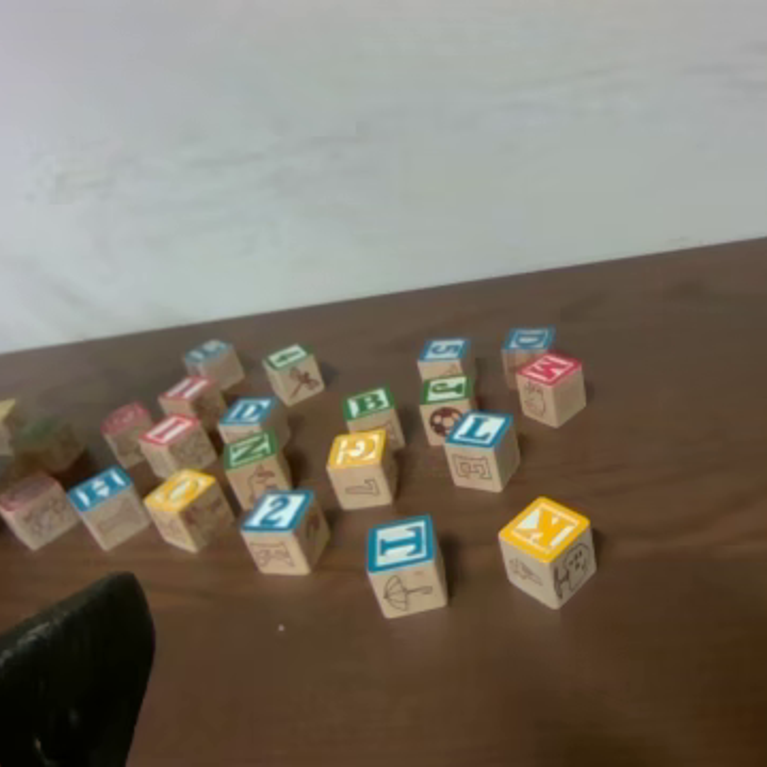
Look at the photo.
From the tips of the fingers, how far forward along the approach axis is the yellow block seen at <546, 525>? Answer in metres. 0.176
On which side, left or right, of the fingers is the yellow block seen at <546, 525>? right
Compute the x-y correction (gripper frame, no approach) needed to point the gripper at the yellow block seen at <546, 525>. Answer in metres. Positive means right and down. [0.025, 0.111]
